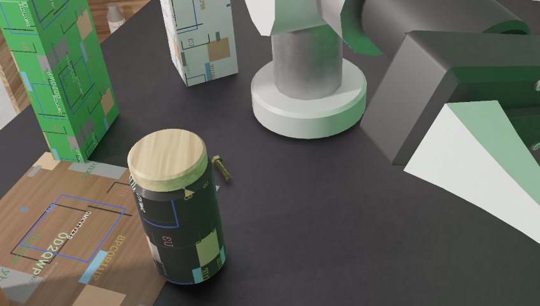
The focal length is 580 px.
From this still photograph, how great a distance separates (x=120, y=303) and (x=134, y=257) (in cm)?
4.8

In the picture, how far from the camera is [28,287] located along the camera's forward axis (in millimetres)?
499

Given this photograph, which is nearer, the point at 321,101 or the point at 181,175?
the point at 181,175

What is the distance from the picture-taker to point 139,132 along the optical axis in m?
0.657

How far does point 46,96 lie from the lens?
567mm

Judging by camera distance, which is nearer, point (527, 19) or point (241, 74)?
point (241, 74)

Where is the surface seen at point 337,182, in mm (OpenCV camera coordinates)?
(67, 29, 576)

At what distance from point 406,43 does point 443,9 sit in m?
0.060

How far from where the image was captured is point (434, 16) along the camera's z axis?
0.881 feet

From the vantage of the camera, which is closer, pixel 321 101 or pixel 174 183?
pixel 174 183

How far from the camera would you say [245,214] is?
55.0 centimetres

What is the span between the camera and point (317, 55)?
590 millimetres

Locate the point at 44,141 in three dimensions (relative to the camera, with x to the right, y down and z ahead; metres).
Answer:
(-0.255, -0.013, 0.654)

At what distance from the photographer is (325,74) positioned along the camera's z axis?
1.996ft

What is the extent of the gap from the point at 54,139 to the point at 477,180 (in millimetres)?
502

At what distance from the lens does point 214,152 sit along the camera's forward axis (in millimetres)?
623

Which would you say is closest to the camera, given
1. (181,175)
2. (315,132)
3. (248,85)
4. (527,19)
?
(181,175)

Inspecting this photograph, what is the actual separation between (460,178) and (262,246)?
33.1 cm

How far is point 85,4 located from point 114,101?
0.401 feet

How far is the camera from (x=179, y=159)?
42.2 centimetres

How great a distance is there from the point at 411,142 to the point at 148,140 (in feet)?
0.859

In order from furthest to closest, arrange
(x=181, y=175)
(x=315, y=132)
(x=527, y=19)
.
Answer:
1. (x=527, y=19)
2. (x=315, y=132)
3. (x=181, y=175)

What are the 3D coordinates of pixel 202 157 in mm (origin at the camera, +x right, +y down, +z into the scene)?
(-49, 4, 425)
